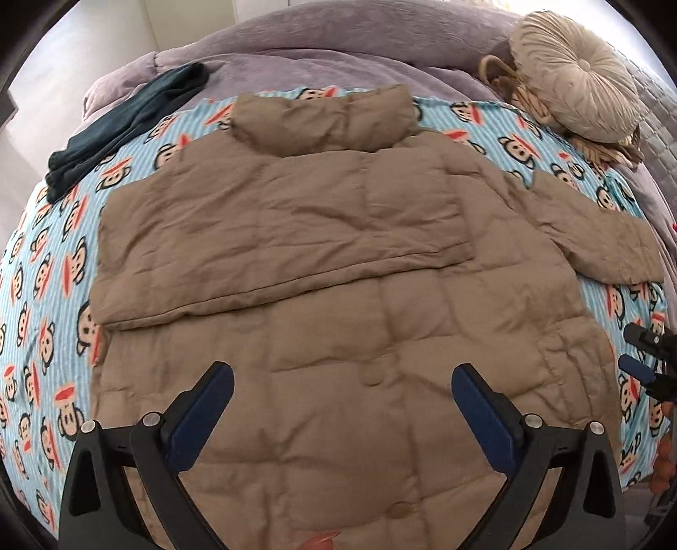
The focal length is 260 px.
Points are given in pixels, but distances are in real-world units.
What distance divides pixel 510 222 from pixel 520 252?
41 millimetres

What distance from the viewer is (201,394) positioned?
7.8 centimetres

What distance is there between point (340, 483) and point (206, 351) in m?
0.148

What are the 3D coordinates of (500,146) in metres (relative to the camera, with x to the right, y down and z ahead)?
(0.288, -0.254, 0.348)

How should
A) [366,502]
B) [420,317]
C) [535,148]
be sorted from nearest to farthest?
1. [366,502]
2. [420,317]
3. [535,148]

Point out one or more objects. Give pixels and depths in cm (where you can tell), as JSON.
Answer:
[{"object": "purple duvet", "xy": [338, 46]}, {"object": "folded dark teal garment", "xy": [126, 126]}, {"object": "round beige cushion", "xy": [575, 80]}, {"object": "tan quilted puffer jacket", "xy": [338, 262], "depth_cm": 20.6}]

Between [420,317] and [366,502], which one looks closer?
[366,502]

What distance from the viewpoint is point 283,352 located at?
192 mm

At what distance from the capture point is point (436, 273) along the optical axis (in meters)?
0.224

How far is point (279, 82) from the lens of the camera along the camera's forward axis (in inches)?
15.36

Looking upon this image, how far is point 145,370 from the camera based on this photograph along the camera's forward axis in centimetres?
18.1

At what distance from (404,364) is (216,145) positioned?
0.303m

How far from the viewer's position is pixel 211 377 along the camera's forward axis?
0.088 meters

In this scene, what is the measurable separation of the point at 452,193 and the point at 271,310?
0.688 ft

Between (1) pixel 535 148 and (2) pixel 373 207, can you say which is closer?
(2) pixel 373 207

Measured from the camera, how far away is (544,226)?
25.9cm

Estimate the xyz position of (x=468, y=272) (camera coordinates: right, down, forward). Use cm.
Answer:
(12.5, -1.6, 23.0)

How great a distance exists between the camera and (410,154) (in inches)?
9.85
